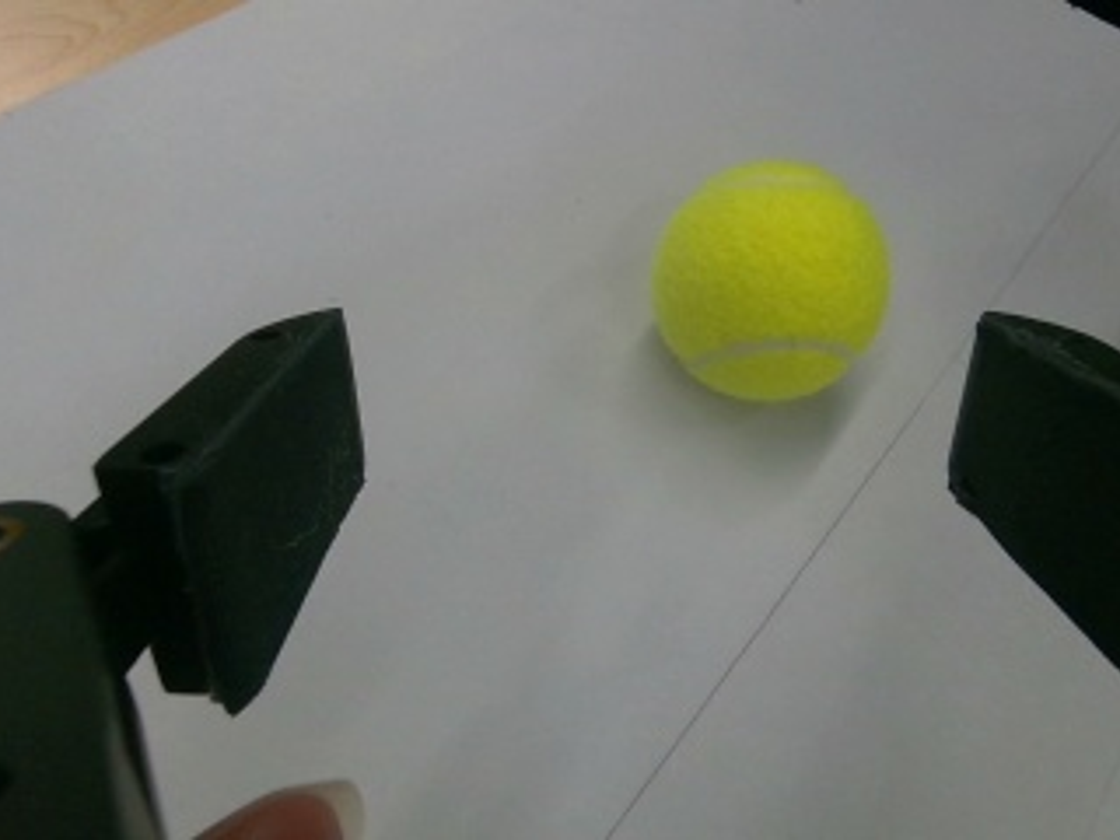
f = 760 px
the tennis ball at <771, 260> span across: 61mm.
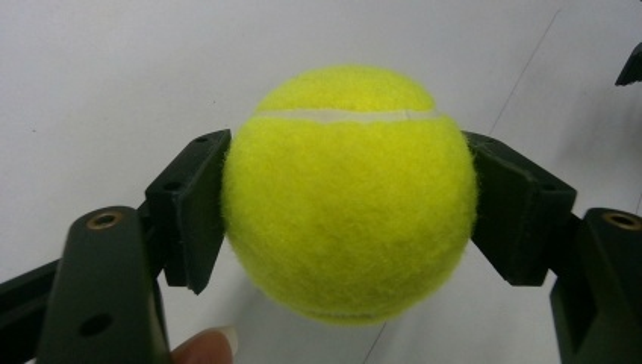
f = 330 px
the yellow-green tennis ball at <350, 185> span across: 67mm.
